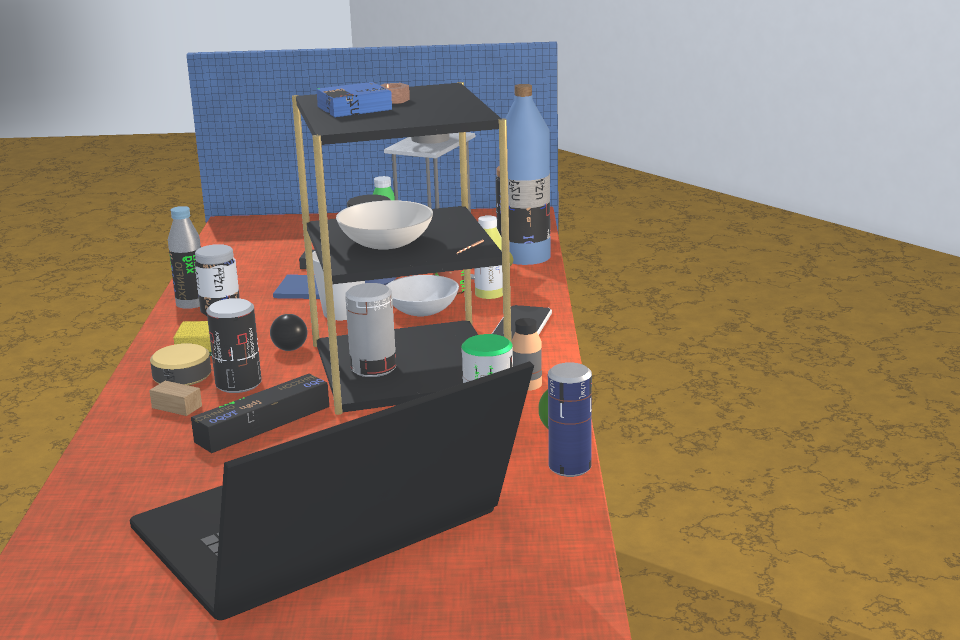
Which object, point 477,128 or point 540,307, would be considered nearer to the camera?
point 477,128

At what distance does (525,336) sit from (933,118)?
3.12 m

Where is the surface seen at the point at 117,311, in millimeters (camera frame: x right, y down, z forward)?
(-1195, -28, 4250)

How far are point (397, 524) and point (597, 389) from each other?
222.4 centimetres

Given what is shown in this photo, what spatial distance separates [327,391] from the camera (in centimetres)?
177.3

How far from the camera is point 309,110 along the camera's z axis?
1748 mm

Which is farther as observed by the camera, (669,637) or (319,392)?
(669,637)

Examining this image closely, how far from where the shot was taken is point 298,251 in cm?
239.4

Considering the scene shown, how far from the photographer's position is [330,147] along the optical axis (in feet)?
8.39

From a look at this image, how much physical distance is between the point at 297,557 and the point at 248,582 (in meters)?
0.06

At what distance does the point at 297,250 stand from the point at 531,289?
487mm

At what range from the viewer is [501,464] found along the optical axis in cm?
146.0

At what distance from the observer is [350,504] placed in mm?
1335

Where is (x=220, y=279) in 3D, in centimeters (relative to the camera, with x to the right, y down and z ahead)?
(-41.7, -6.5, 207.2)

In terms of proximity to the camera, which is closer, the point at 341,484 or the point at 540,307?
the point at 341,484

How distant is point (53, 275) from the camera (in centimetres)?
459.1

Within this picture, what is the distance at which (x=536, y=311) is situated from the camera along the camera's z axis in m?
2.06

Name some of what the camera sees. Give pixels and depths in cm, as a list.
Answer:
- can (181, 364): 184.7 cm
